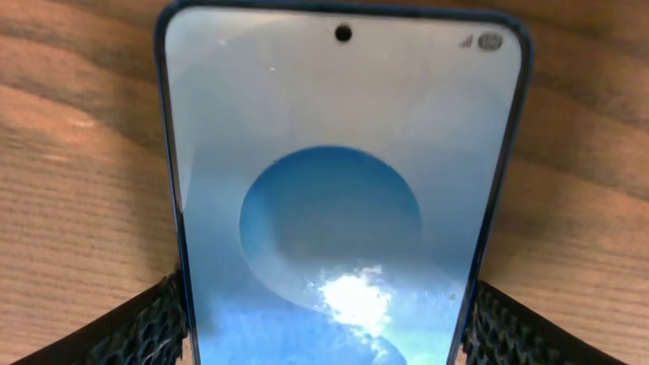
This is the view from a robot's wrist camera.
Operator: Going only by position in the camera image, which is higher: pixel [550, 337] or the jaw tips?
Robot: The jaw tips.
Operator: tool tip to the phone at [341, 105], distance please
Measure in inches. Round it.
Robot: ~2 inches.
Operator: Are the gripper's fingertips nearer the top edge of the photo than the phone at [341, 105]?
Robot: No.
